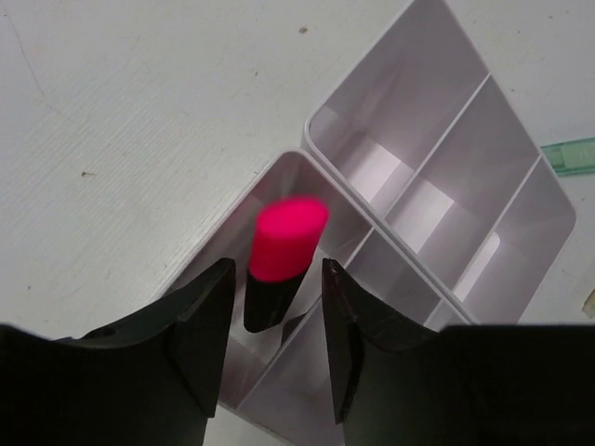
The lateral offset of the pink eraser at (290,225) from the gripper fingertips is 0.5 cm to the right.
